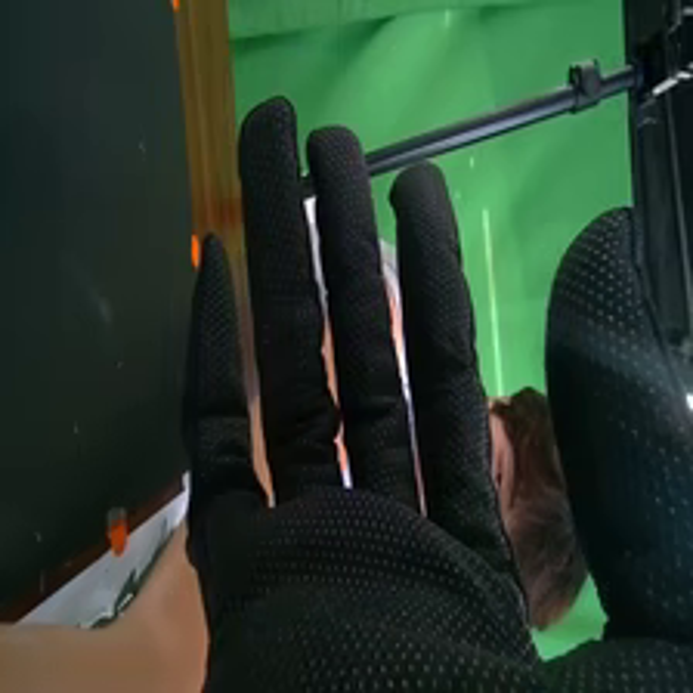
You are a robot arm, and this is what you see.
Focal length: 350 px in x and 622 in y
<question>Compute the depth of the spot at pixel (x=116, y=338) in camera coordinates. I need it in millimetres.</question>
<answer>240 mm.</answer>
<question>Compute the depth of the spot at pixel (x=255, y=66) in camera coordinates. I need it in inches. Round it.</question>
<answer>Roughly 52 in.</answer>
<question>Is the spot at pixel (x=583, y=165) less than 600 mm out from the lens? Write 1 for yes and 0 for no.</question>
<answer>0</answer>
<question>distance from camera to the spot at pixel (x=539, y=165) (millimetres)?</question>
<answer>Close to 1262 mm.</answer>
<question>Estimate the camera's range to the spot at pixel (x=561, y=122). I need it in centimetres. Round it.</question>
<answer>126 cm or so.</answer>
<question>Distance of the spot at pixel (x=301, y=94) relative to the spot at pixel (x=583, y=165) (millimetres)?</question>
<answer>About 1035 mm apart.</answer>
